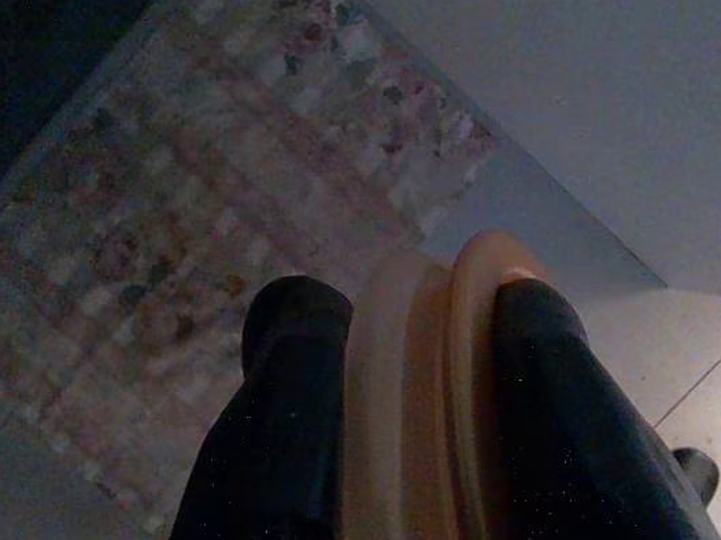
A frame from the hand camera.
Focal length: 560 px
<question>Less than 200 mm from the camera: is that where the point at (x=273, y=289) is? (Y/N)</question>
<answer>Y</answer>
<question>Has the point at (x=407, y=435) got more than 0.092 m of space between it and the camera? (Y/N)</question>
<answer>N</answer>
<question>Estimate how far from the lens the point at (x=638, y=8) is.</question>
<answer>About 30.0 cm from the camera.</answer>
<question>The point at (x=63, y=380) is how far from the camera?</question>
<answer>69.4 cm.</answer>
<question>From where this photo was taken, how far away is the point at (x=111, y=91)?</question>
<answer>I'd say 67.6 cm.</answer>
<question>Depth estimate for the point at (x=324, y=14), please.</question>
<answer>Somewhere near 66.0 cm.</answer>
